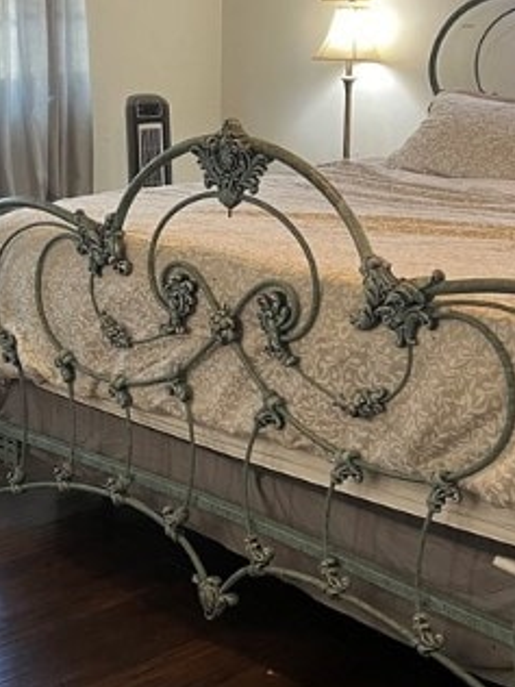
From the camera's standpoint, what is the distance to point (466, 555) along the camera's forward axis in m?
2.25

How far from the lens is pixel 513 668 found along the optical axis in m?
2.20

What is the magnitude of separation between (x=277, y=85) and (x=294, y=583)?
328 centimetres

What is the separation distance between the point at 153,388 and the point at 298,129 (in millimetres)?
2821

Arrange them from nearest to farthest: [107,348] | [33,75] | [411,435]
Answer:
[411,435] < [107,348] < [33,75]

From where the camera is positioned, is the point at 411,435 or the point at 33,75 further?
the point at 33,75

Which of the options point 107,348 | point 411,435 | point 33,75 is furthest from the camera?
point 33,75

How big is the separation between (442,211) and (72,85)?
2045 millimetres

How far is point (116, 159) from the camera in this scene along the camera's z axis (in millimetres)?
5239

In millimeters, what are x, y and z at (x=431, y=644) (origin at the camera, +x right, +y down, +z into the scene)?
(325, 569, 2266)

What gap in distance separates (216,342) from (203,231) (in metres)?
0.33

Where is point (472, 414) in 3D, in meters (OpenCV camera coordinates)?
(0.38, 0.13, 2.14)

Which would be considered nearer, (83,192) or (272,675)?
(272,675)

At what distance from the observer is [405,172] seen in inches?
159

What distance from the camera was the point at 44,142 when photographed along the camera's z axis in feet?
15.3

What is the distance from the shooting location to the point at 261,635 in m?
2.73

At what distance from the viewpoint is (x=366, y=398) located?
2.28 metres

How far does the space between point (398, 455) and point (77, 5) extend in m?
3.03

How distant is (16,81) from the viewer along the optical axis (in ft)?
15.0

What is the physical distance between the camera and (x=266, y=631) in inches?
108

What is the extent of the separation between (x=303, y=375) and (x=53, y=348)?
825 millimetres

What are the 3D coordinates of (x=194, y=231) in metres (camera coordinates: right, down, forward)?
(-0.15, -0.26, 2.76)

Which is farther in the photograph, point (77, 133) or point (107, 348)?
point (77, 133)
